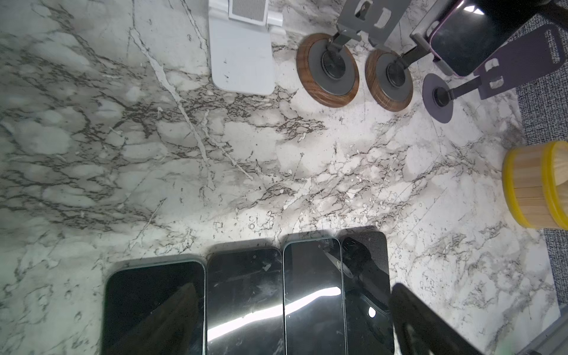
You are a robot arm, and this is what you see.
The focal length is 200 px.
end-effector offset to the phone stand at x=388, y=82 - right: 15 cm; up: 8 cm; forward: 26 cm
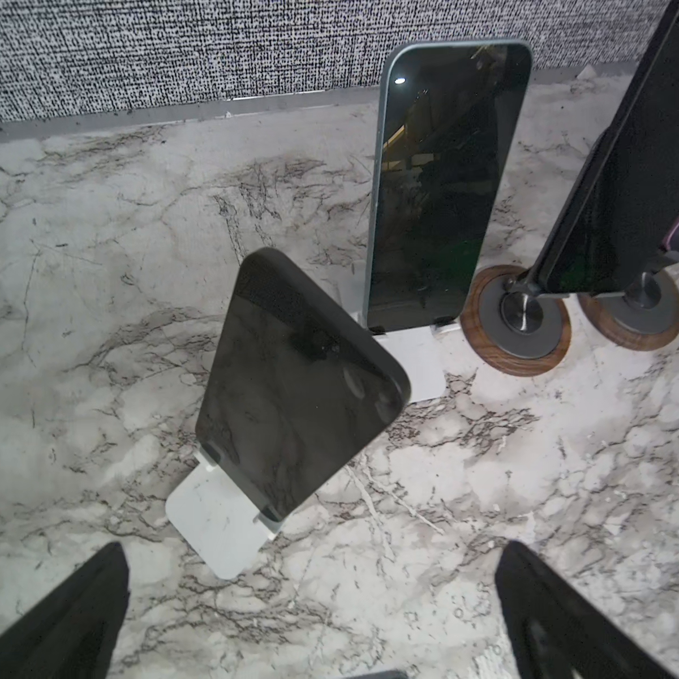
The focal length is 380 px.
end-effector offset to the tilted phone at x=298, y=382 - left: 0 cm; up: 1 cm; forward: 6 cm
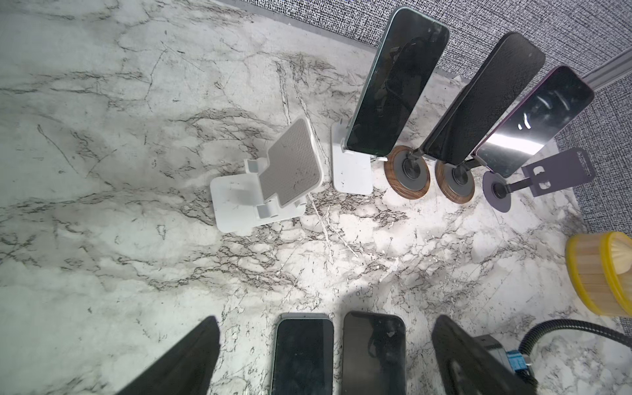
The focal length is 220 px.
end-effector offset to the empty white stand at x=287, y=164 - left: 3 cm; up: 2 cm; forward: 15 cm
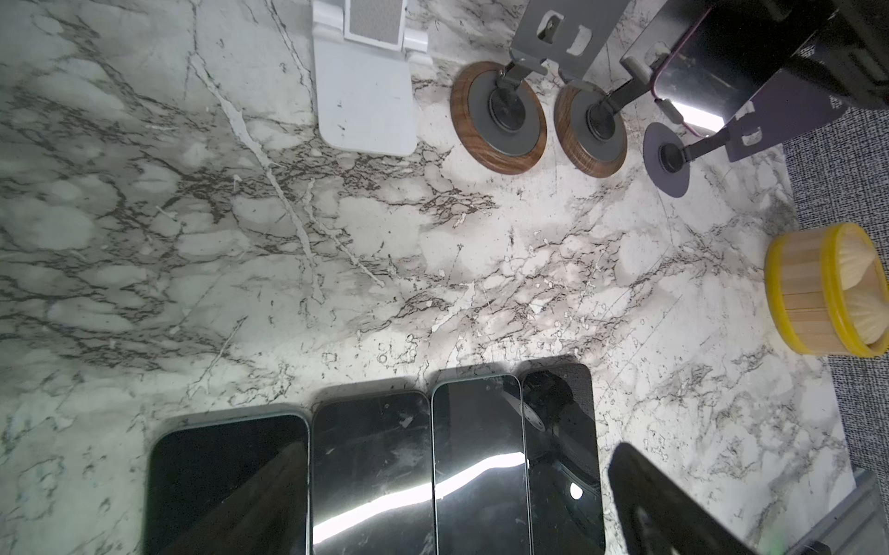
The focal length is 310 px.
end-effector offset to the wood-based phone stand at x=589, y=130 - right: 13 cm; up: 8 cm; forward: 27 cm
